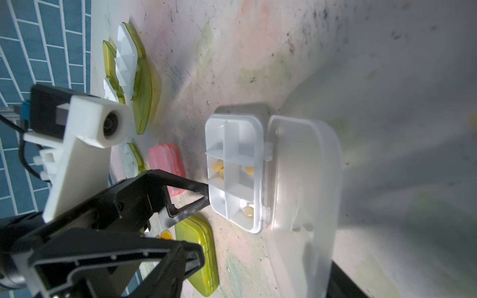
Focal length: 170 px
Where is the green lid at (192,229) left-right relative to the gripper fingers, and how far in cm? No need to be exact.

left: 6

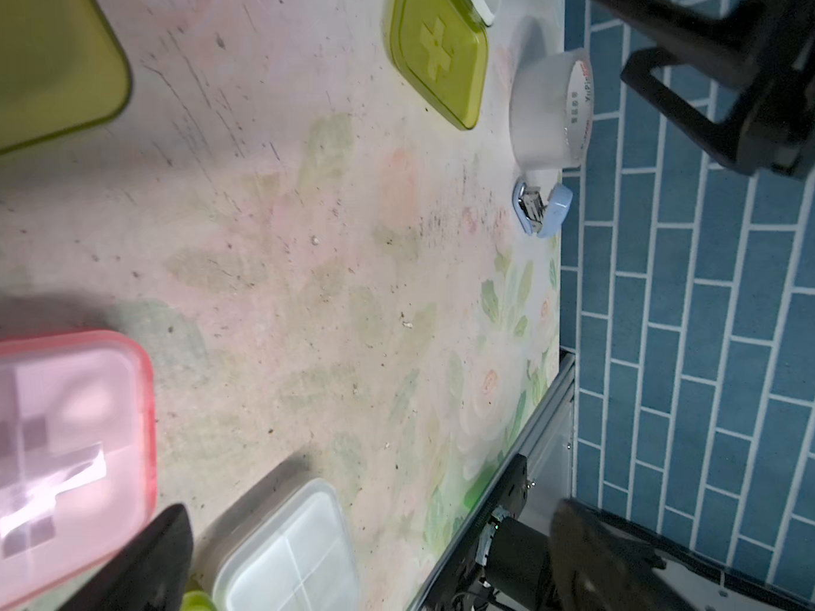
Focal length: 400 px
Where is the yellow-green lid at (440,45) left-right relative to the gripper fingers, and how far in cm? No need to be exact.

right: 5

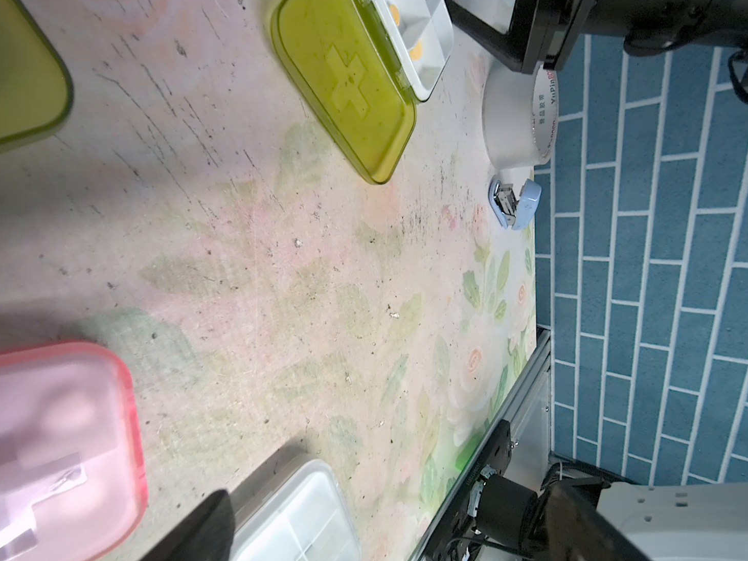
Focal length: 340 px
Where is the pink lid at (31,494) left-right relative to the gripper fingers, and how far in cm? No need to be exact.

left: 11

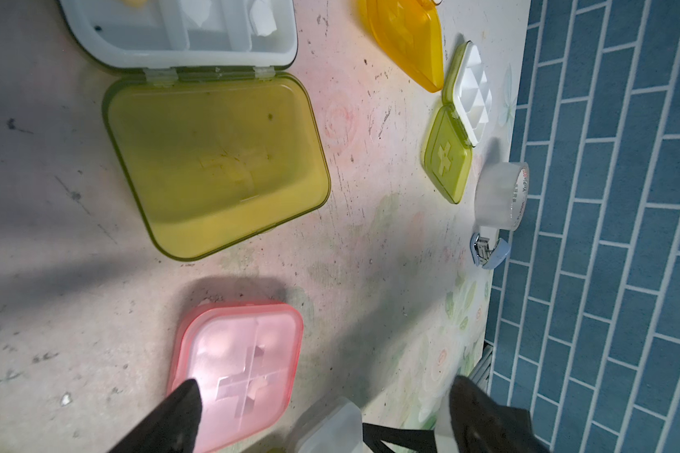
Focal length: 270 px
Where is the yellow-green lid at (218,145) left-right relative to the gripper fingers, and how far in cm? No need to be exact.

left: 5

